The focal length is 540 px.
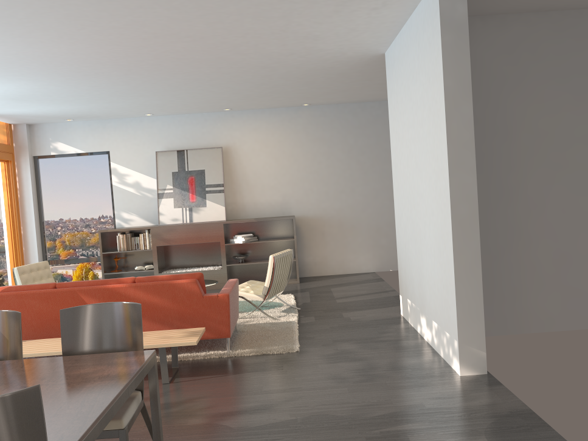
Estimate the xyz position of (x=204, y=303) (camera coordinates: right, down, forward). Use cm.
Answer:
(-86, 80, 518)

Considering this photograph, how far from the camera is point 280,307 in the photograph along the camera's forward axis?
24.0 ft

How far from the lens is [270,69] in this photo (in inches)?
269

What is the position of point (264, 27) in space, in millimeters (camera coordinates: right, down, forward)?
(-283, -1837, 5126)

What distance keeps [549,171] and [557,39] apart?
1.28m

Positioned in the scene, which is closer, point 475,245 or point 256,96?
point 475,245

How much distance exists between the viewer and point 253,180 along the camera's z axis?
9.94 m

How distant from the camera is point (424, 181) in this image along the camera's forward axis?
501cm

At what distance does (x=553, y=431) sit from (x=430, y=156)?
2392 millimetres

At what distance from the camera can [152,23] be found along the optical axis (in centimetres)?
479

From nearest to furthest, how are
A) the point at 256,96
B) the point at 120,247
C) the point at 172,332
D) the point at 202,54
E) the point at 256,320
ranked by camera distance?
the point at 172,332 → the point at 202,54 → the point at 256,320 → the point at 256,96 → the point at 120,247

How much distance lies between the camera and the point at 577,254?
534 centimetres

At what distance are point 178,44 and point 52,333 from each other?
311 cm

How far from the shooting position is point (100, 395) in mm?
2400

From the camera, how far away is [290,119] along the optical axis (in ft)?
32.5

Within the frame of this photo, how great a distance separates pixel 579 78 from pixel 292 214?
565 centimetres

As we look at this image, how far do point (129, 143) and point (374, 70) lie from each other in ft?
16.1

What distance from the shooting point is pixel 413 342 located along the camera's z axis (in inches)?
210

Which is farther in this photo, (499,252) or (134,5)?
(499,252)

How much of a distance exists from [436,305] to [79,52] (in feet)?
14.2

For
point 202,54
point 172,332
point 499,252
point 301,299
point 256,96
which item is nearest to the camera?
point 172,332

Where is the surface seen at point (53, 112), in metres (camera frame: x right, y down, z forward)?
(-3.91, -1.76, 8.80)

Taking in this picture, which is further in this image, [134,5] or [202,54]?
[202,54]
